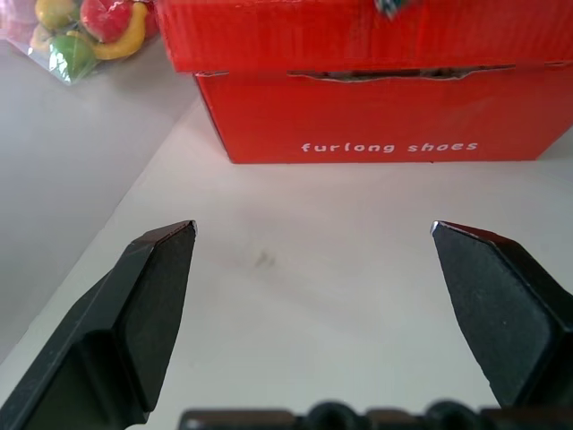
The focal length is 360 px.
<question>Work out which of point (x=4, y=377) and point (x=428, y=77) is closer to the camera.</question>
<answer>Going with point (x=428, y=77).</answer>
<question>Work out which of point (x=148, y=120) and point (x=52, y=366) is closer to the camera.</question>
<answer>Going with point (x=52, y=366).</answer>
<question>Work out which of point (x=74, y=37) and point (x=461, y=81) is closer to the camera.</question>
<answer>Going with point (x=461, y=81).</answer>
